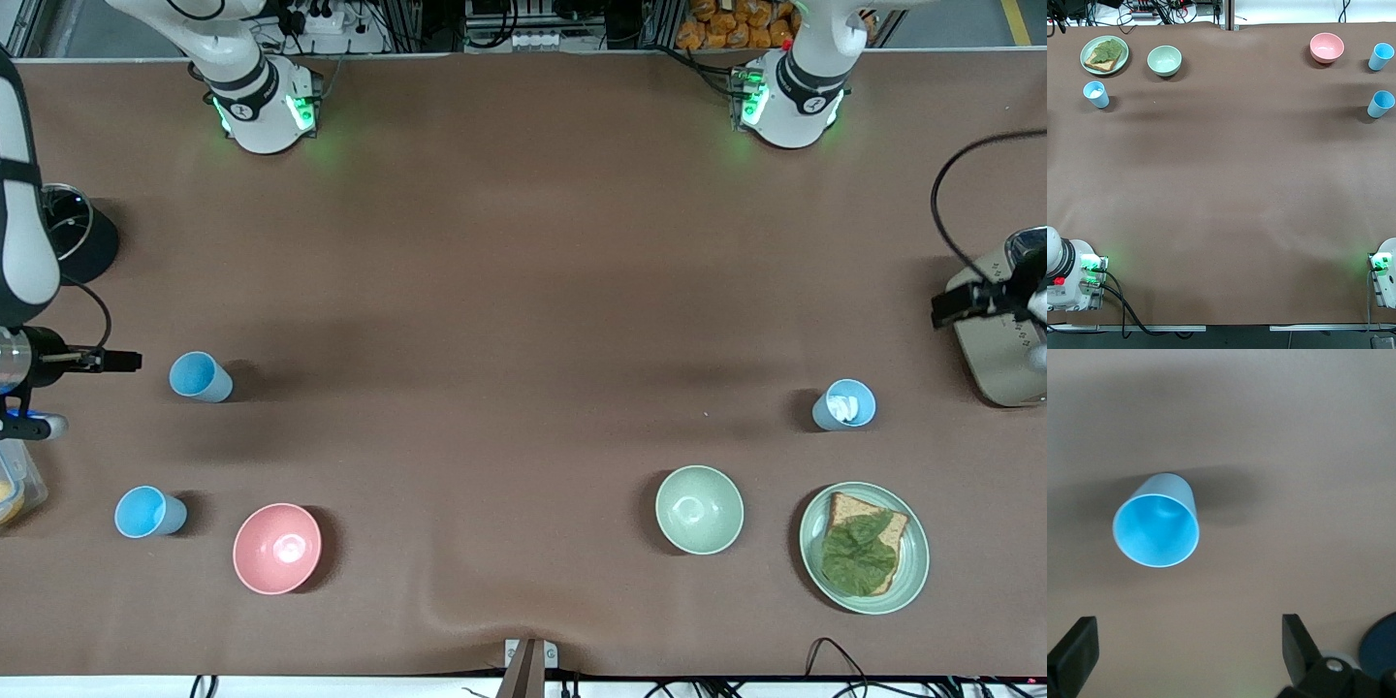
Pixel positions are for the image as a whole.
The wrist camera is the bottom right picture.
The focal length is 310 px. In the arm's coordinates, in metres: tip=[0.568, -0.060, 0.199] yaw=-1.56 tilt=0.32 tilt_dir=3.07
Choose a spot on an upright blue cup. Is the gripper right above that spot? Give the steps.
Upright blue cup: at (1156, 522)
Where the gripper would land: (1204, 481)
Error right in the picture ≈ -0.053 m
Error up in the picture ≈ -0.041 m
Picture right, in the arm's axes = (cos(yaw), sin(yaw)) = (cos(-1.56), sin(-1.56)) = (0.011, -1.000)
Picture up, in the arm's axes = (-sin(yaw), cos(yaw)) = (1.000, 0.011)
Move = error right × picture right + error up × picture up = -0.053 × (0.011, -1.000) + (-0.041) × (1.000, 0.011) = (-0.042, 0.053) m
Goal = tip + move = (0.568, -0.060) + (-0.042, 0.053) = (0.526, -0.007) m
Length of the move = √((-0.042)² + 0.053²) = 0.068 m
Lined up (within 0.02 m)? 0.068 ≥ 0.02, so no
